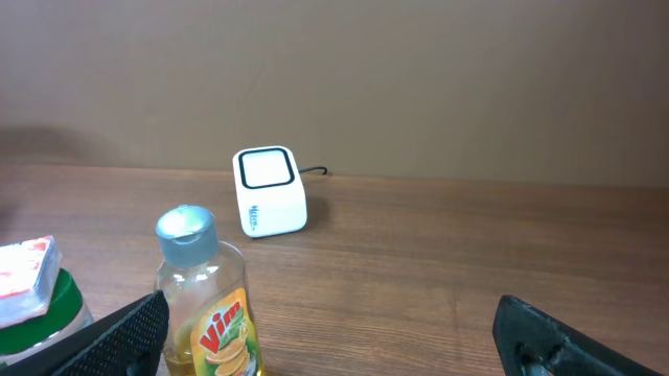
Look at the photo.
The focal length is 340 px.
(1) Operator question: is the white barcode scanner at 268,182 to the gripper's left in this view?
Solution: yep
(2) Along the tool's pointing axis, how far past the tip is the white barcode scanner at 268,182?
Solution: 35.3cm
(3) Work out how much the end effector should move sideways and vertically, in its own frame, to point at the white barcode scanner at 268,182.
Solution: left 8.9cm, down 11.5cm
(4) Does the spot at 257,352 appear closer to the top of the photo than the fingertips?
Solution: nope
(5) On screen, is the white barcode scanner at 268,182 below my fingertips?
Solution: nope
